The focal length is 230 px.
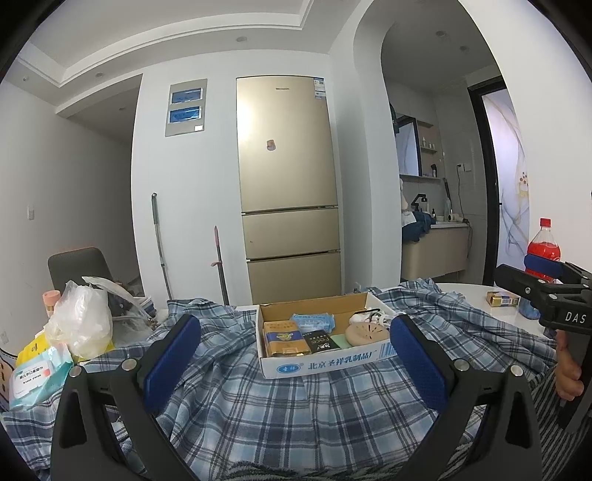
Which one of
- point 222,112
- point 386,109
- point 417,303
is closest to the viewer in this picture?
point 417,303

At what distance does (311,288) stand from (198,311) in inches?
34.52

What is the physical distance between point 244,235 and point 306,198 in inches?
14.84

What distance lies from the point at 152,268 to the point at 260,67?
188.1 centimetres

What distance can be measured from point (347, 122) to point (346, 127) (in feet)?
0.130

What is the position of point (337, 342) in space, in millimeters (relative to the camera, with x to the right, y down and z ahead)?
(68, 151, 343)

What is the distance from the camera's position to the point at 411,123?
1.763m

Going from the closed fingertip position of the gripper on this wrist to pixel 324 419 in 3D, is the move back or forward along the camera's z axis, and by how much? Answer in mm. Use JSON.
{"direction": "forward", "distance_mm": 70}

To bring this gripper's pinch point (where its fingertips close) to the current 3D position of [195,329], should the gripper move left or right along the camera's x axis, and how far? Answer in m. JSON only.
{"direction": "left", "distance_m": 0.049}

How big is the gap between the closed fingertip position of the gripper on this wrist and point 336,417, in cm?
17.6

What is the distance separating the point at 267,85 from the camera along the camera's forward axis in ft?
3.402

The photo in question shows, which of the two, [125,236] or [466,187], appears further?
[125,236]

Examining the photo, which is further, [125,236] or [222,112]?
[125,236]

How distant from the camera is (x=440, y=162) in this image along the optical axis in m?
1.865

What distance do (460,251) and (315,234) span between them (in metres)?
1.303

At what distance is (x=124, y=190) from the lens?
2.824m

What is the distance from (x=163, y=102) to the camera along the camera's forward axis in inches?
52.61

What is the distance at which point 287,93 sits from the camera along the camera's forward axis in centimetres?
106.6

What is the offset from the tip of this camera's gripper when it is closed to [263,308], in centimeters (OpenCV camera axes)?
(-6.4, 8.2, 31.3)

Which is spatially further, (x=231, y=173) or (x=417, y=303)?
(x=231, y=173)

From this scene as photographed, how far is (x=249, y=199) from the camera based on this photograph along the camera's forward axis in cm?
113.3

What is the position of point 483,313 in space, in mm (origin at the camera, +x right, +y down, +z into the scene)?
(344, 117, 300)

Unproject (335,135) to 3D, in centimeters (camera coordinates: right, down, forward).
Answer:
(32.8, -93.8, 168.5)

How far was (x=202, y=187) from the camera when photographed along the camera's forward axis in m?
1.537

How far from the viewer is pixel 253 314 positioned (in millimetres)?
478

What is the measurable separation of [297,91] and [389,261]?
47.81 inches

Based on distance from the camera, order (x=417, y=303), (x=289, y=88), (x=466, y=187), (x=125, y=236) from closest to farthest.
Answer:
(x=417, y=303) < (x=289, y=88) < (x=466, y=187) < (x=125, y=236)
